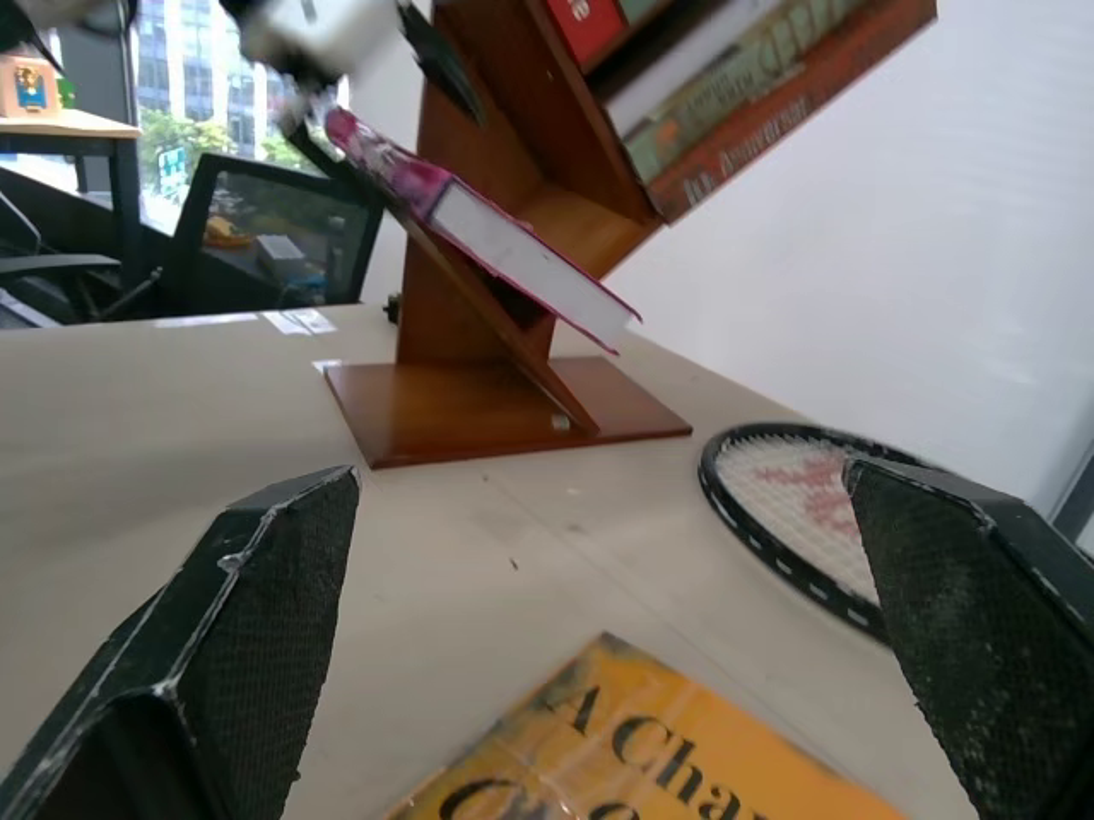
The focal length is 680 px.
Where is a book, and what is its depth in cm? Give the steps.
Position in the image: (488, 229)
Opposite edges: (460, 248), (491, 202)
Size in the image = sqrt((491 - 460)^2 + (248 - 202)^2) = 55 px
Physical size: about 2.9 cm
Depth = focal length * physical size / size in the image = 680 * 2.9 / 55 = 35.9 cm
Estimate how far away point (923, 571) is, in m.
0.08
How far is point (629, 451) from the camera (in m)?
0.56
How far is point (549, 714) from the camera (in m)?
0.30
